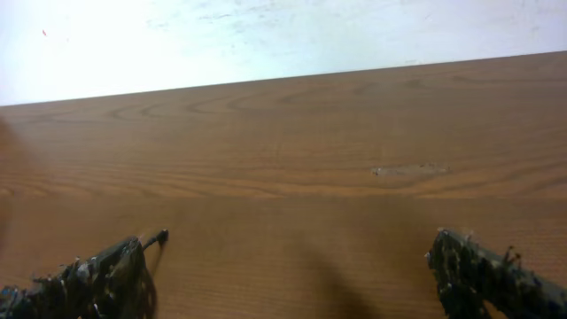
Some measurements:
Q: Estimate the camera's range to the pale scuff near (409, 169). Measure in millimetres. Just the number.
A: 332
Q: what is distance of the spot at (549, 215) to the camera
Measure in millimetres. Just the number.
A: 257
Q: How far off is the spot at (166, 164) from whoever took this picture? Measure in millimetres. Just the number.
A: 431
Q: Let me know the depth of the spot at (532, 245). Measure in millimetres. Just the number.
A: 240
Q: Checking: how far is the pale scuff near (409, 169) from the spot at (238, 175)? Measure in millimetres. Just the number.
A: 211
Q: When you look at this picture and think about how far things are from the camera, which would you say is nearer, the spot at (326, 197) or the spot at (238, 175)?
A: spot at (326, 197)
